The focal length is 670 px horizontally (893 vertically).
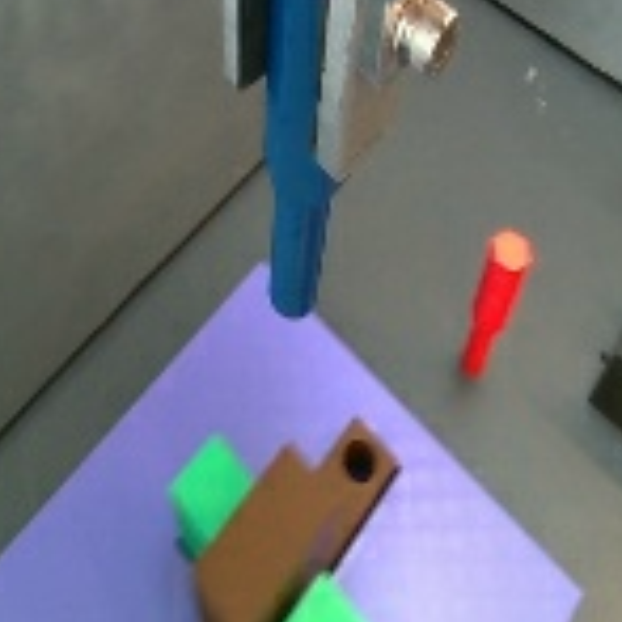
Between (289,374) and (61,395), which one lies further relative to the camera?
(61,395)

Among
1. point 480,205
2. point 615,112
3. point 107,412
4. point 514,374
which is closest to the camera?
point 107,412

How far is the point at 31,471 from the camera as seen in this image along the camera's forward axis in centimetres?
42.5

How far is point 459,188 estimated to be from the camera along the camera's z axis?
21.42 inches

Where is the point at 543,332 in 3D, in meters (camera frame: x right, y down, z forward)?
(0.166, 0.010, 0.491)

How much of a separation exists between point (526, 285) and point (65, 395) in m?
0.338

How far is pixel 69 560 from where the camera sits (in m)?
0.349

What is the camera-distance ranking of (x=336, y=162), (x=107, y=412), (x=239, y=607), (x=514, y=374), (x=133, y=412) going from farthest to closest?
(x=514, y=374)
(x=107, y=412)
(x=133, y=412)
(x=239, y=607)
(x=336, y=162)

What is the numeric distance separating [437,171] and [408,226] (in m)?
0.053

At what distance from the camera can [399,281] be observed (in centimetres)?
50.3

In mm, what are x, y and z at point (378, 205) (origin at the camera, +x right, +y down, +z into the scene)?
(54, -64, 533)

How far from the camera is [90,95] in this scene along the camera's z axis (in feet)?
1.463

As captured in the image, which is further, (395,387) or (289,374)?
(395,387)

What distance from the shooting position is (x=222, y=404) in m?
0.393

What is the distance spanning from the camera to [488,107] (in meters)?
0.586

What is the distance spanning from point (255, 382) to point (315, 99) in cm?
26.8

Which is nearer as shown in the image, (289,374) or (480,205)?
(289,374)

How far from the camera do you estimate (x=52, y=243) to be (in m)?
0.437

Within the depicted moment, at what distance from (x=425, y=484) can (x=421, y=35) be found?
28.9 centimetres

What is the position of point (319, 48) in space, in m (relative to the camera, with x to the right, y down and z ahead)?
(0.002, -0.041, 0.134)

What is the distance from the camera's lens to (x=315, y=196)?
6.48 inches

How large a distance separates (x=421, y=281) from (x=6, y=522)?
1.018 feet

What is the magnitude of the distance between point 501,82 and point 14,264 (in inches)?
16.87
